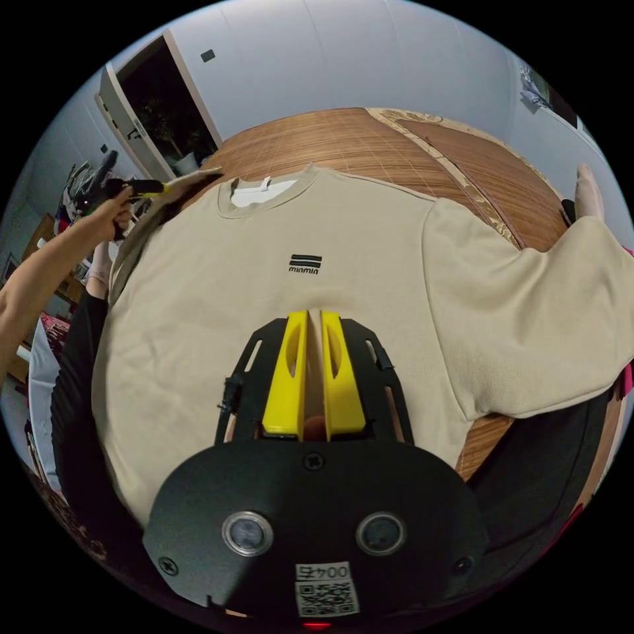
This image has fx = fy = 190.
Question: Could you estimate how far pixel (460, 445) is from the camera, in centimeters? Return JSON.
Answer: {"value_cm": 11.4}

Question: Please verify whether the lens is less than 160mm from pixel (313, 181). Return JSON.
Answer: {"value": false}

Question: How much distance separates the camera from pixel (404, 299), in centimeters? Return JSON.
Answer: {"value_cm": 16.9}

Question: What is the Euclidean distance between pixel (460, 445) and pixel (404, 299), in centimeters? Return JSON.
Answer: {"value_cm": 15.0}

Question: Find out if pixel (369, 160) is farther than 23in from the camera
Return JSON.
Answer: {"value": false}

